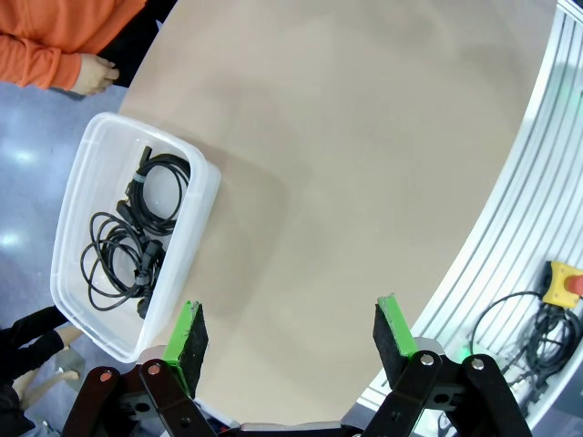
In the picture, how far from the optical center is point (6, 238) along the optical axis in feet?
6.098

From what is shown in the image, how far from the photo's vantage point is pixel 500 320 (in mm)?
547

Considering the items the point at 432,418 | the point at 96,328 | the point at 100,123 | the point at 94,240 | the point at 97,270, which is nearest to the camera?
the point at 100,123

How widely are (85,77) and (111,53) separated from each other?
97 millimetres

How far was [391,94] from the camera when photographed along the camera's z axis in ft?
1.379

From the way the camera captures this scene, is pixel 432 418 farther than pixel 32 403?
No

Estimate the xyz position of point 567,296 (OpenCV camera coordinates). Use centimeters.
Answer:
(51.4, 13.2, 45.0)

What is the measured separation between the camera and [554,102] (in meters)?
0.479

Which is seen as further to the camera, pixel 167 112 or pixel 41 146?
pixel 41 146

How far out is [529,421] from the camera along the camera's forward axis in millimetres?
492

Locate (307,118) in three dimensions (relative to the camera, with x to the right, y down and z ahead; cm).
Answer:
(2.3, -14.9, 44.8)

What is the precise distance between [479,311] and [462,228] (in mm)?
251

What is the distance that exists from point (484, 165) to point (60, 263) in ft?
2.167

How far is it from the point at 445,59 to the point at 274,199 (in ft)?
1.069

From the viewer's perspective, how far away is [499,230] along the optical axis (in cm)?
53.5

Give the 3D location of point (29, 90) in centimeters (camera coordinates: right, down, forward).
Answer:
(-189.9, -98.0, 171.3)

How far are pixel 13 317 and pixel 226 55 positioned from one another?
2780mm

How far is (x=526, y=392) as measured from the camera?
53.2cm

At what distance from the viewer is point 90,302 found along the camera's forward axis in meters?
0.482

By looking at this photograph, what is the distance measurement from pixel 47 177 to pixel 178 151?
1.855m

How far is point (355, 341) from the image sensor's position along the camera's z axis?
46.3 cm

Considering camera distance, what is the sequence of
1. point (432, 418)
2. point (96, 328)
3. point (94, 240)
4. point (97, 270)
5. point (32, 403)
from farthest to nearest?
point (32, 403) > point (432, 418) > point (97, 270) > point (94, 240) > point (96, 328)

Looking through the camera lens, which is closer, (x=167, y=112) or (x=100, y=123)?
(x=100, y=123)
